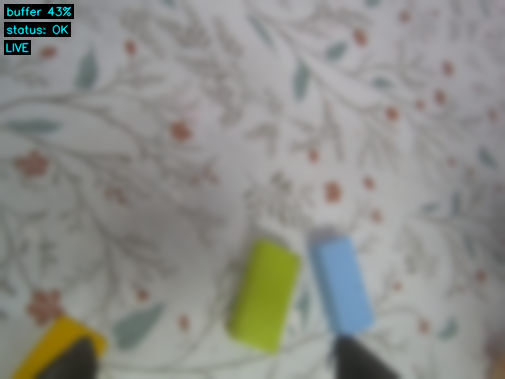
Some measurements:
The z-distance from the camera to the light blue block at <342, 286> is 179 mm.
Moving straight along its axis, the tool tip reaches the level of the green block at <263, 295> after 58 mm.
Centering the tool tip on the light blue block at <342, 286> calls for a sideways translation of 89 mm right.
